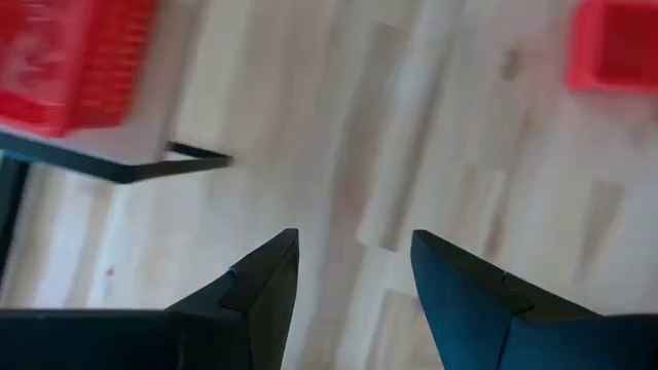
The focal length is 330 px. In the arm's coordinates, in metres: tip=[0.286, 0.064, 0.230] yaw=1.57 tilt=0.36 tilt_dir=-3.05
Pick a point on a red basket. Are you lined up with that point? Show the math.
Red basket: at (74, 41)
Where the gripper would land: (350, 208)
Offset right in the image: about -0.125 m
Offset up in the image: about 0.086 m
Image right, in the arm's axes = (cos(yaw), sin(yaw)) = (cos(1.57), sin(1.57)) = (0.001, 1.000)
Image up, in the arm's axes = (-sin(yaw), cos(yaw)) = (-1.000, 0.001)
Move = offset right * image right + offset up * image up = -0.125 * (0.001, 1.000) + 0.086 * (-1.000, 0.001) = (-0.086, -0.125) m
Goal = tip + move = (0.286, 0.064) + (-0.086, -0.125) = (0.200, -0.061) m
Distance to move = sqrt((-0.086)^2 + (-0.125)^2) = 0.152 m
Lined up (within 0.02 m)? 0.152 >= 0.02, so no
